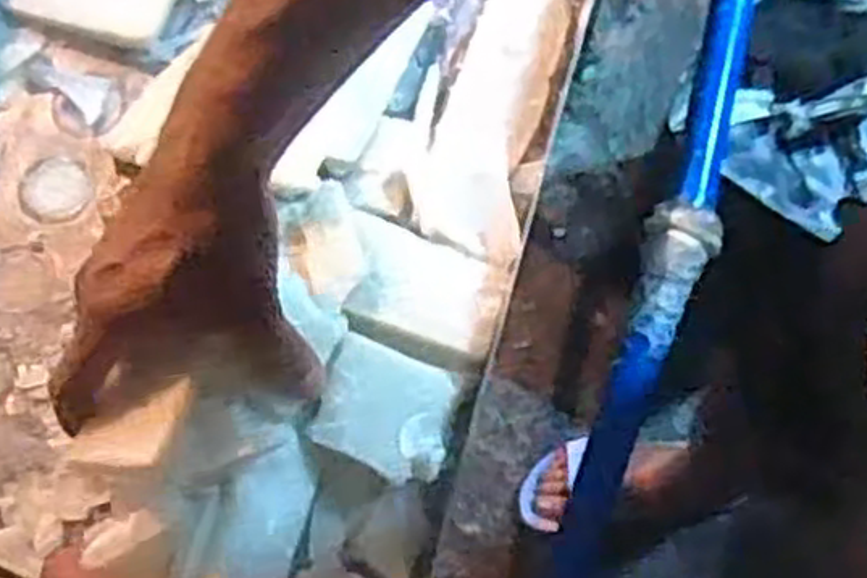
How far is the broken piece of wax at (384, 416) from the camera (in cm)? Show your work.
Edges: (323, 386), (450, 440)
True size ~ 6.8 cm
Apparent size = sqrt((450 - 323)**2 + (440 - 386)**2) = 138 px
Focal length ~ 1110 px
Distance from the camera = focal length * true size / apparent size = 1110 * 6.8 / 138 = 54.7 cm
